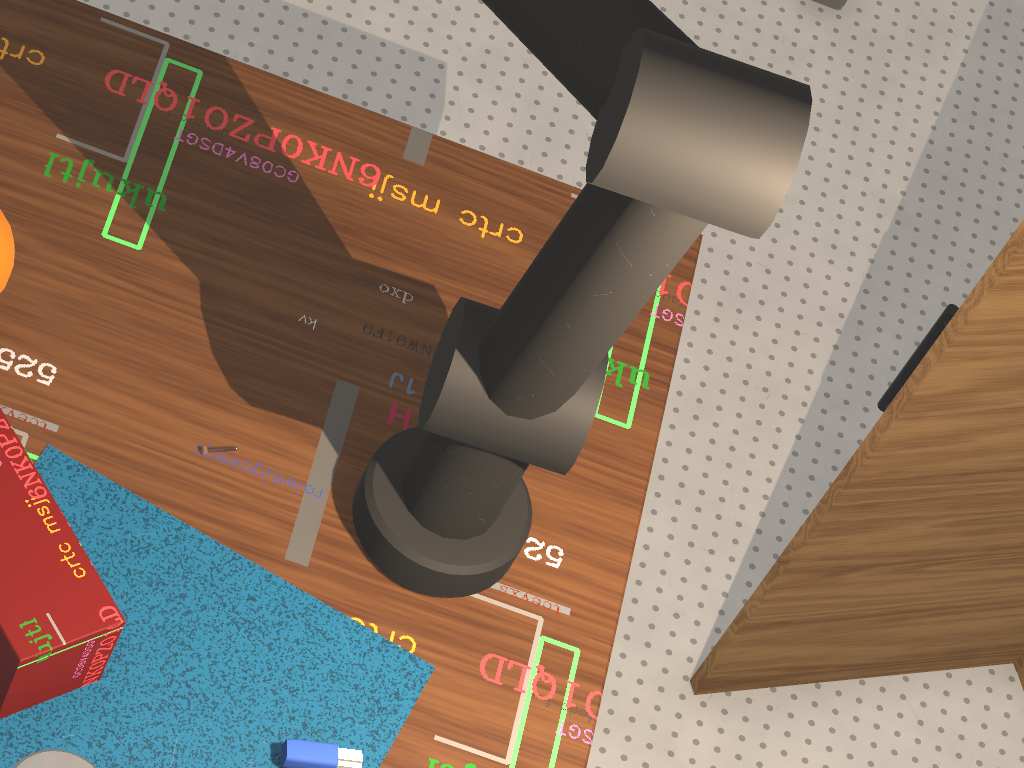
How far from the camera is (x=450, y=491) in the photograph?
6.728 ft

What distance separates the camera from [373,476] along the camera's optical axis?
209.4 centimetres

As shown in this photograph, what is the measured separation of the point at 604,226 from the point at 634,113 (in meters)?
0.113

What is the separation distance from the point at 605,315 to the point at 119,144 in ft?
1.627

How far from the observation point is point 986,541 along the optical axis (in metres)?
2.867

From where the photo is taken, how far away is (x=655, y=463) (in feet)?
10.186

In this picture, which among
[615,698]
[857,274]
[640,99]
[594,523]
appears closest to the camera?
[640,99]

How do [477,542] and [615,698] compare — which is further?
[615,698]

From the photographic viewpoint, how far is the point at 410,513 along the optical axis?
2.088 m

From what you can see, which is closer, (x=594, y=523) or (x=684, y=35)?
(x=684, y=35)

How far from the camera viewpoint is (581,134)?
3.294 m

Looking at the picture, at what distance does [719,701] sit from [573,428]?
1045 millimetres

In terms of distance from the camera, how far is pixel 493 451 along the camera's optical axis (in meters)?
2.001

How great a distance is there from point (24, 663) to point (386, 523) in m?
0.262

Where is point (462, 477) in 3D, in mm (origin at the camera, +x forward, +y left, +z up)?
(2037, 29, -54)

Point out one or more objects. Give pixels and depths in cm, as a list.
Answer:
- plug [318, 755]: 200.0 cm

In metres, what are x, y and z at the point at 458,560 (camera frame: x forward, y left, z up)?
(2.080, 0.032, -0.105)

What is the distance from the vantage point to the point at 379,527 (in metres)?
2.079
